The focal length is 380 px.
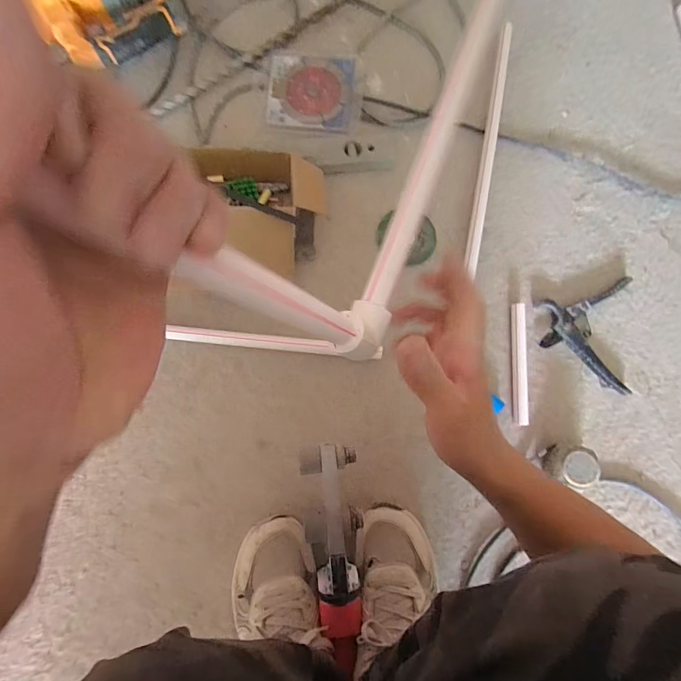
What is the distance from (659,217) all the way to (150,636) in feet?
3.251

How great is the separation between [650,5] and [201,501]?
44.31 inches

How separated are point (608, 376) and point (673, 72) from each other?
566 mm

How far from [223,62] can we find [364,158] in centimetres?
28.0

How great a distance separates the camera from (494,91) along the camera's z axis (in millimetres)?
618

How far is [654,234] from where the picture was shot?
0.622 metres

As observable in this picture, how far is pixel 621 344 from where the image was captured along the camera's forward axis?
1.968ft

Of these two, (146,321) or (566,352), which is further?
(566,352)

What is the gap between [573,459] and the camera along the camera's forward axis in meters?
0.527

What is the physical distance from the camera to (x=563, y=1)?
2.213 feet

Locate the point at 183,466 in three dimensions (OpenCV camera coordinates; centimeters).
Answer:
(-22.3, 17.9, 53.6)

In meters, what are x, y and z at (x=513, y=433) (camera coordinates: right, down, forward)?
(0.260, 0.140, 0.567)

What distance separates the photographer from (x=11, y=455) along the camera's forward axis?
102 mm

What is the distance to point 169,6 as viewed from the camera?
0.543 meters

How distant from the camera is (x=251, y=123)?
0.594m

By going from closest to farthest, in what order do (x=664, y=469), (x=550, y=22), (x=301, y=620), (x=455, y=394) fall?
(x=455, y=394) → (x=301, y=620) → (x=664, y=469) → (x=550, y=22)

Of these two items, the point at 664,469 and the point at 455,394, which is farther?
the point at 664,469

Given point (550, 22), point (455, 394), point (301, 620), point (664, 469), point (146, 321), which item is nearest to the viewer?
point (146, 321)

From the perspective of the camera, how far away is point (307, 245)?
580mm

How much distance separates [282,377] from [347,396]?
3.93 inches

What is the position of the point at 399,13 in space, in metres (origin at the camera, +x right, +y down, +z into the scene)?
(0.100, -0.556, 0.640)

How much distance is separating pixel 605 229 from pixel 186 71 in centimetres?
73.2
